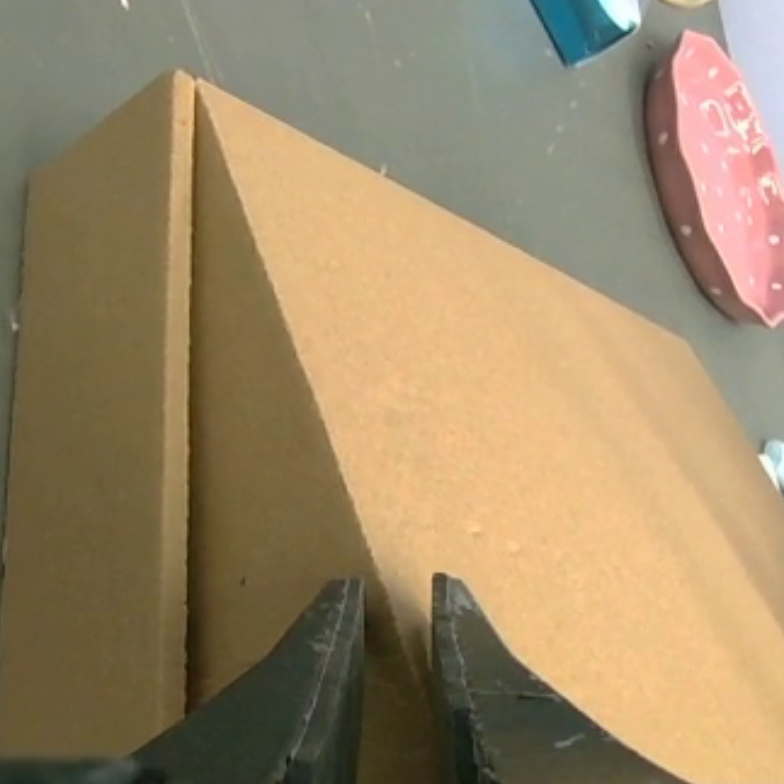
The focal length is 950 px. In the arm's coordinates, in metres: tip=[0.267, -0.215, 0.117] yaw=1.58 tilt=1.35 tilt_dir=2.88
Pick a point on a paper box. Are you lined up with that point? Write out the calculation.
Paper box: pixel (294, 379)
Going straight down, the gripper lands at: (392, 601)
Gap right in the picture ~ -0.010 m
Gap up in the picture ~ 0.040 m
Picture right, in the arm's axes = (cos(yaw), sin(yaw)) = (cos(1.58), sin(1.58)) = (-0.009, 1.000)
Picture up, in the arm's axes = (-sin(yaw), cos(yaw)) = (-1.000, -0.009)
Move = gap right * picture right + gap up * picture up = -0.010 * (-0.009, 1.000) + 0.040 * (-1.000, -0.009) = (-0.040, -0.010) m
Goal = tip + move = (0.267, -0.215) + (-0.040, -0.010) = (0.227, -0.225) m
Length of the move = sqrt((-0.040)**2 + (-0.010)**2) = 0.041 m
Lined up (within 0.02 m)? 0.041 >= 0.02, so no
